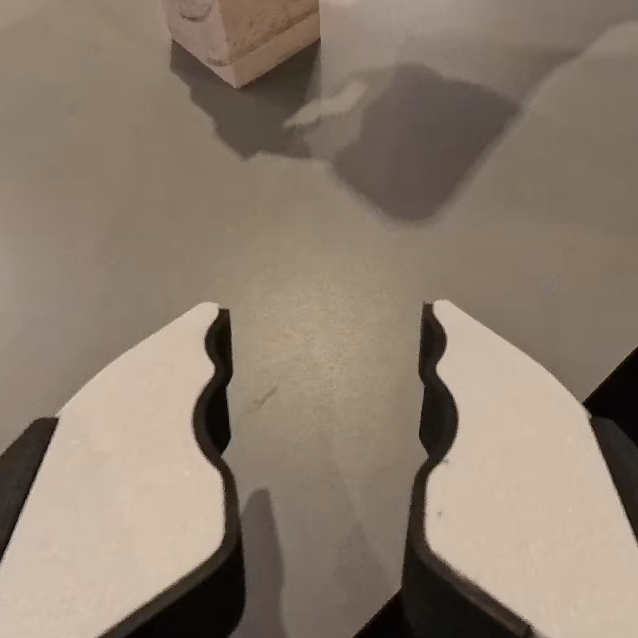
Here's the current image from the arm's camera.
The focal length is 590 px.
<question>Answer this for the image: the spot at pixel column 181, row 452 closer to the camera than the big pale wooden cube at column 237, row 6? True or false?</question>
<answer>true</answer>
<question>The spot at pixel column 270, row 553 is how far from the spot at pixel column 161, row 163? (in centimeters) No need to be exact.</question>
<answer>16 cm</answer>
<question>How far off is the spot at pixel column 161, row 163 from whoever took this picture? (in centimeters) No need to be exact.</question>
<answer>25 cm</answer>
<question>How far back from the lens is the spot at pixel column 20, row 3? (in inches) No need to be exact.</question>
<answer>12 in</answer>
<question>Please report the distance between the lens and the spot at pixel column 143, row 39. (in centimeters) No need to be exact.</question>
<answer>29 cm</answer>
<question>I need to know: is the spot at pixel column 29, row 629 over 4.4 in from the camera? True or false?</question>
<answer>false</answer>
